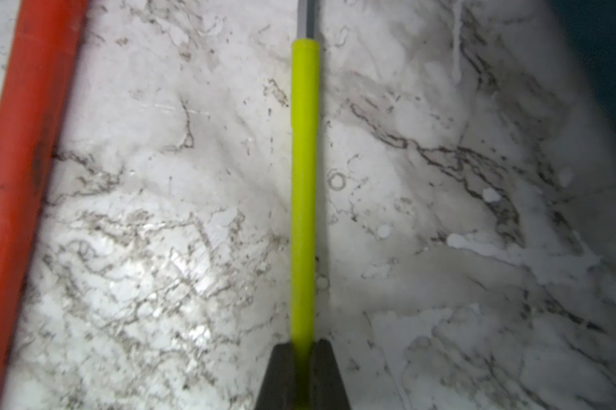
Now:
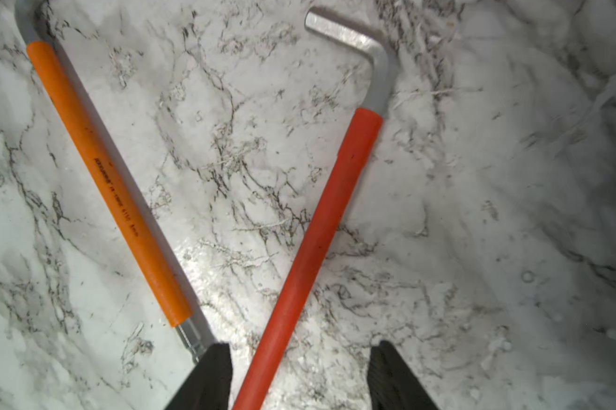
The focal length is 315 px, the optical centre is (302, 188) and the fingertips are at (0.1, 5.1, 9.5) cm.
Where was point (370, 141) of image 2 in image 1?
[71, 7]
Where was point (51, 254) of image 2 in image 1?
out of view
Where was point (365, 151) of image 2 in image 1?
[63, 23]
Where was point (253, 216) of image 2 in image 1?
out of view
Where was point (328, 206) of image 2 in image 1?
[14, 117]
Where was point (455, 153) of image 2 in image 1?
[216, 13]
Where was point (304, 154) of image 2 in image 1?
out of view
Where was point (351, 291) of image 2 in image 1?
[96, 248]
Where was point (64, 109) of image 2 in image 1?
out of view
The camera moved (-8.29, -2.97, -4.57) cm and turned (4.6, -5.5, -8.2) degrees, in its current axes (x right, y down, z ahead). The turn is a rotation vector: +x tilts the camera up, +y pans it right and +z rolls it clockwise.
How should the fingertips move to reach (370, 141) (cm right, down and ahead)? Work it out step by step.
Same point in image 1: (71, 7)
Lens distortion: small
Corrected for the turn = (71, 7) rotated by (-4.6, 5.5, 8.2) degrees = (146, 23)
Disparity in x = 146 - 370 = -224 px
Pixels from centre = 146 - 302 = -156 px
Depth = (focal length × move right - pixels from centre × move ahead) / disparity = (315 × (-8.29) - (-156) × (-4.57)) / (-224) = (-2611.35 - 712.92) / (-224) = -3324.27 / (-224) = 14.8 cm
Right of the camera ≈ 3.2 cm
Down from the camera ≈ -2.0 cm
From the fingertips = (right, down, depth) - fingertips = (3.2, -2.0, 14.8) - (0.1, 5.1, 9.5) = (3.1, -7.1, 5.3) cm
Would the fingertips close on that exact spot? no
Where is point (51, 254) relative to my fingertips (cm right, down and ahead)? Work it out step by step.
Same point in image 1: out of view, so can't triangulate
Depth by eye ≈ 17.1 cm
Right of the camera ≈ -13.7 cm
Down from the camera ≈ 3.4 cm
From the fingertips = (right, down, depth) - fingertips = (-13.7, 3.4, 17.1) - (0.1, 5.1, 9.5) = (-13.8, -1.7, 7.6) cm
Would the fingertips close on that exact spot? no
